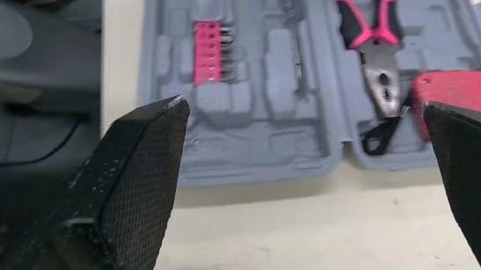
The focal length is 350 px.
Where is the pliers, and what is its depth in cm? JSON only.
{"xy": [378, 42], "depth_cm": 24.7}
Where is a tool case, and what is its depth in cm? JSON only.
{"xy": [257, 130], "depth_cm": 22.0}
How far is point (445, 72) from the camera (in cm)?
23.7
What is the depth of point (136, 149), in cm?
6.5
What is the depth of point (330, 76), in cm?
22.6
